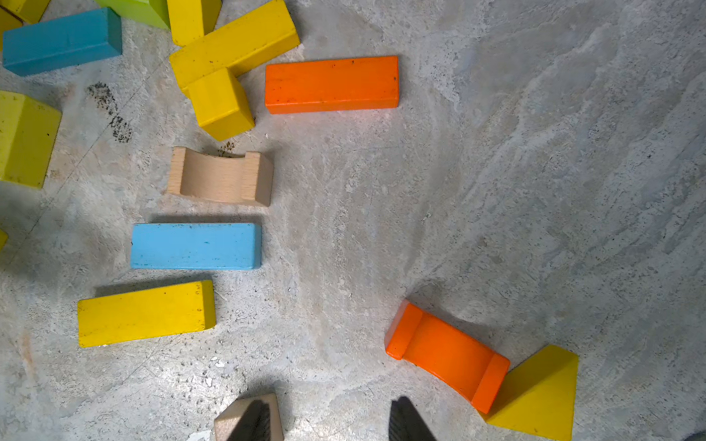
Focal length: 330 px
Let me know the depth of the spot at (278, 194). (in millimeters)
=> Roughly 230 millimeters from the viewpoint.
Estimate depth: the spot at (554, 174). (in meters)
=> Depth: 0.230 meters.
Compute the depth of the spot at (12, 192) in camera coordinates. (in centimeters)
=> The depth is 22.9 centimeters.
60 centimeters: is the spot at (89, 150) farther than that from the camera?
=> No
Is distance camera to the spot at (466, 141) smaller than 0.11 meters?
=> No
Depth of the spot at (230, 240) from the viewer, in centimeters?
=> Roughly 21.2 centimeters.
